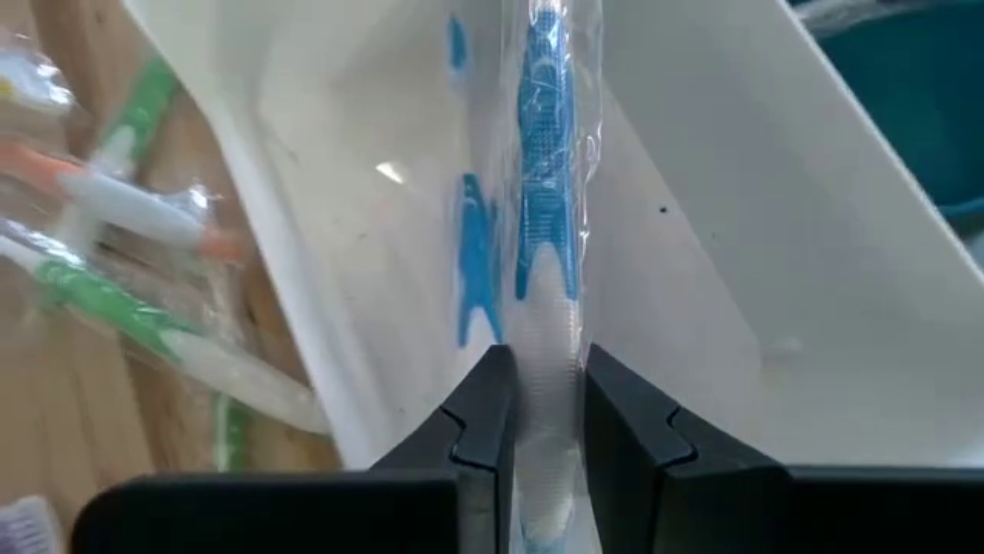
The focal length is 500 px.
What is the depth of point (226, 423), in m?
0.166
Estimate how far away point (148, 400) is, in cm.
17.0
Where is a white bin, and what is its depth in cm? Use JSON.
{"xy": [774, 307], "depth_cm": 17.1}
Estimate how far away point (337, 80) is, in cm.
18.6
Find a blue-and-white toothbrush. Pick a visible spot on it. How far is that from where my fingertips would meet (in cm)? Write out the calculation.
Where the fingertips would meet: at (550, 361), depth ≈ 10.9 cm
Blue-and-white toothbrush: at (545, 316), depth ≈ 9.8 cm
Ahead = object depth - fingertip depth = 9.8 - 10.9 = -1.1 cm
Right of the fingertips ≈ -0.2 cm
Down from the fingertips ≈ -1.1 cm
Distance = √(ahead² + right² + down²) = √((-1.1)² + (-0.2)² + (-1.1)²) = 1.6 cm
